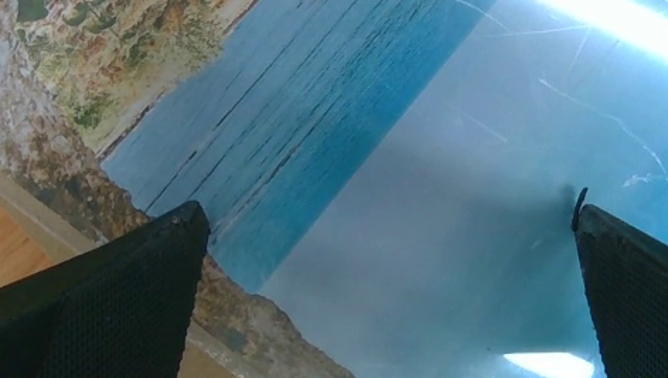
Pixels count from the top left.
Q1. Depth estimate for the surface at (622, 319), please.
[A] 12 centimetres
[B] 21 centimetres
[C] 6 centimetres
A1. A

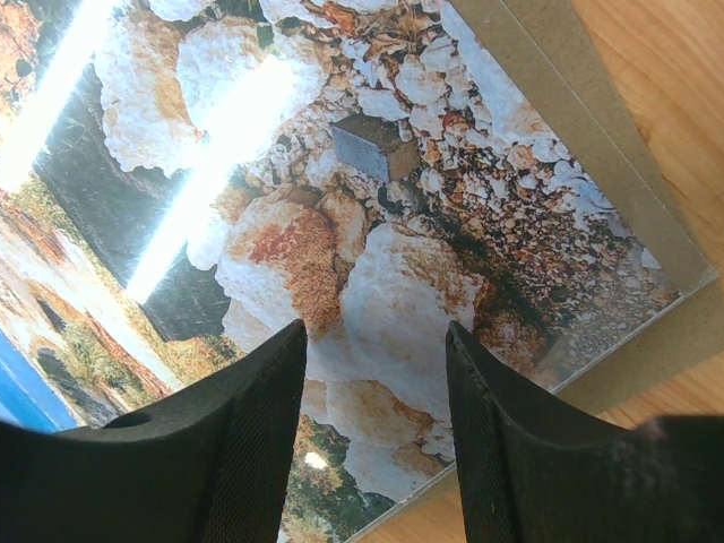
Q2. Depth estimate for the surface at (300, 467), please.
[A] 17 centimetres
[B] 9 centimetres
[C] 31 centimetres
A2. A

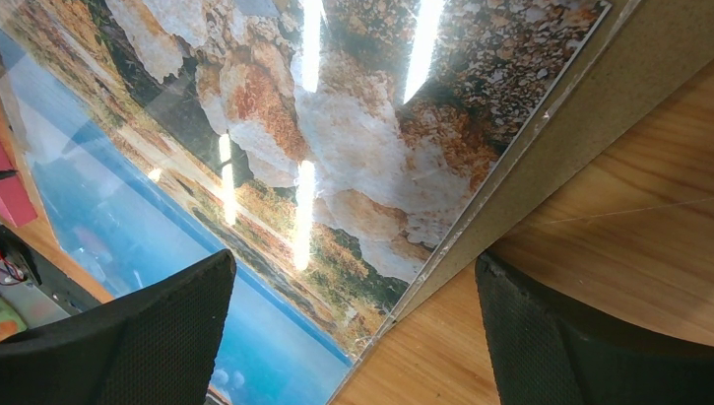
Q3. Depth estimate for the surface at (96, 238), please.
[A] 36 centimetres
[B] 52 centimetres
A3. A

